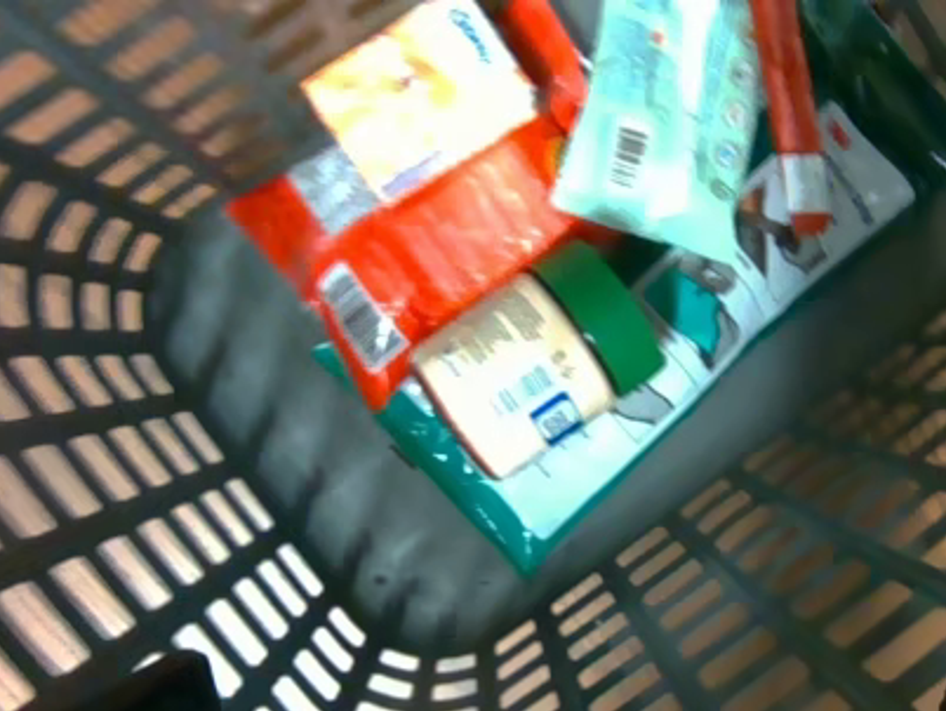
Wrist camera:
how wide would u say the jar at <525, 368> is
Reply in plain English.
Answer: Around 8.3 centimeters, I'd say.
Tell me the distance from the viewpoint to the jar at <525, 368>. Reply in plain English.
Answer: It's 28.3 centimeters away.
